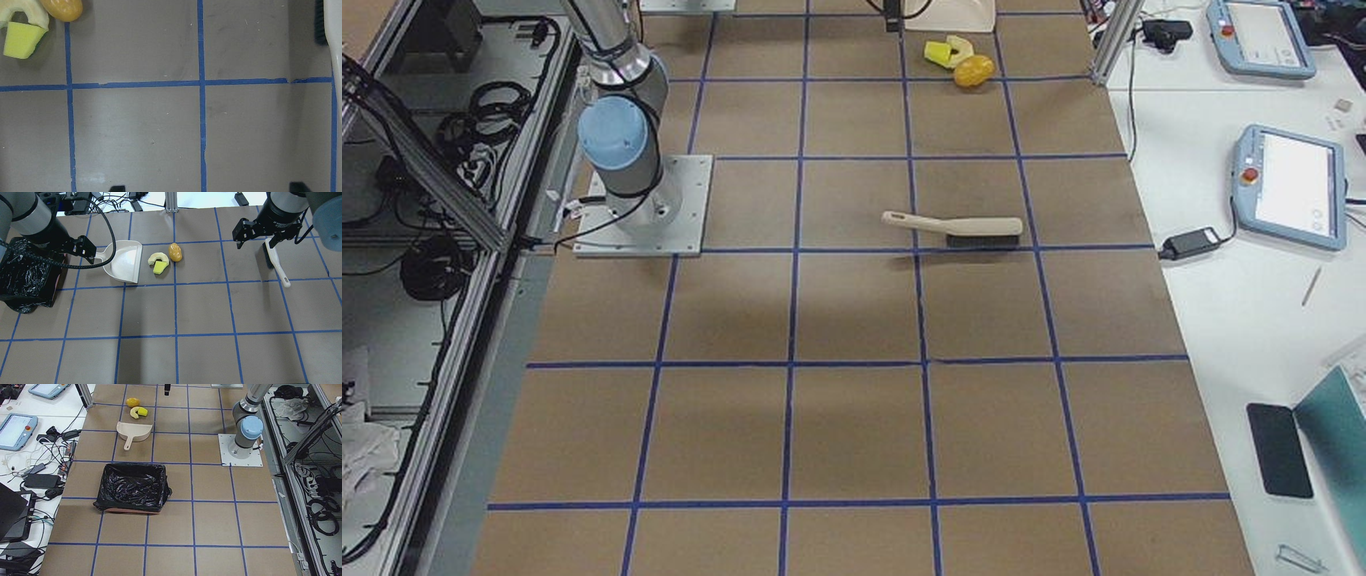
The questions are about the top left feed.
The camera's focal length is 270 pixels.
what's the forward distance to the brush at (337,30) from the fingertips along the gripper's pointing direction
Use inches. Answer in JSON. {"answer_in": 11.0}
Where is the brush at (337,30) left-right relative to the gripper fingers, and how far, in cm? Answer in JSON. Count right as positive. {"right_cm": 22.6}
